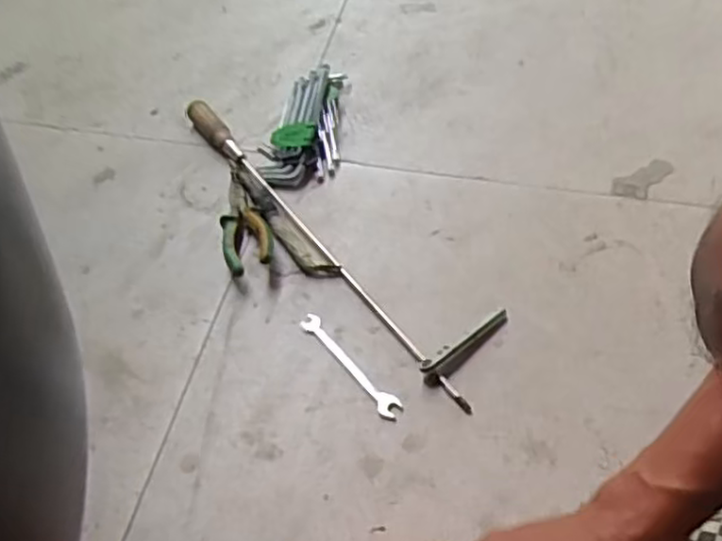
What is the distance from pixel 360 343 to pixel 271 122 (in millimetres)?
321

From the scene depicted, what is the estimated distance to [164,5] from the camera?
1008 millimetres

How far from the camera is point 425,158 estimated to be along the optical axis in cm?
81.1

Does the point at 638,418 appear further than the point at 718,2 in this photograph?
No

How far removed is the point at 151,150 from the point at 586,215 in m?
0.503

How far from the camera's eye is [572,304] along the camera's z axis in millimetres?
683

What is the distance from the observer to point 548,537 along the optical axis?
433mm

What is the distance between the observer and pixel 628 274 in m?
0.695

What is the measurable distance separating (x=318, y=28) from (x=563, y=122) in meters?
0.356

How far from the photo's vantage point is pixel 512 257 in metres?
0.722

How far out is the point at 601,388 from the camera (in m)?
0.630

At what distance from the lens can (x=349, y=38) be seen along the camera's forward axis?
94.5 cm

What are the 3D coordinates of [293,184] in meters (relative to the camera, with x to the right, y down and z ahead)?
(-0.075, -0.095, 0.791)

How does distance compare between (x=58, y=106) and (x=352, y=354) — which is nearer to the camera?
(x=352, y=354)

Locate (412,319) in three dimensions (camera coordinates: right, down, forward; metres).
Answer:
(0.049, 0.047, 0.682)

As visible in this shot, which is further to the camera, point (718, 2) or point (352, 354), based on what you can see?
point (718, 2)

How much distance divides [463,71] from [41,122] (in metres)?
0.526

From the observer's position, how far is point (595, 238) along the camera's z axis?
0.727 metres

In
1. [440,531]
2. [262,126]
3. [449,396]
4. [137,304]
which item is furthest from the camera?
[262,126]

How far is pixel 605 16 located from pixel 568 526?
0.716 meters

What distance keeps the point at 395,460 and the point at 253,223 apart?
0.287 m

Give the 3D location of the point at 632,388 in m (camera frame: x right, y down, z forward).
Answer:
(0.238, 0.104, 0.626)

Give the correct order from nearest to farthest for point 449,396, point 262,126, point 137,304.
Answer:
point 449,396 < point 137,304 < point 262,126
